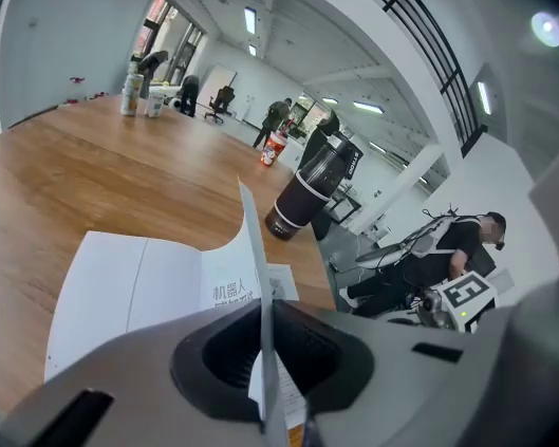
- Could you estimate how far the spot at pixel (291,311) is from the camera?
Options: 0.091 m | 0.163 m
- 0.091 m
- Could you estimate how far the spot at pixel (281,259) is from the camera?
Options: 0.339 m | 0.157 m
- 0.339 m
- Could you estimate how far the spot at pixel (247,154) is from the camera?
Options: 0.310 m | 0.656 m | 1.389 m | 2.939 m
- 0.656 m
- Could you estimate how far the spot at pixel (178,137) is from the camera?
Options: 0.435 m | 0.692 m
- 0.435 m
- Could you estimate how far the spot at pixel (283,75) is from the camera?
Options: 9.227 m | 4.450 m | 19.133 m
- 4.450 m
- Could you estimate how far the spot at pixel (271,329) is from the camera?
Options: 0.099 m | 0.047 m
- 0.099 m
- Distance of the spot at pixel (189,282) from camera < 0.5 m?
Options: Yes | No
- Yes
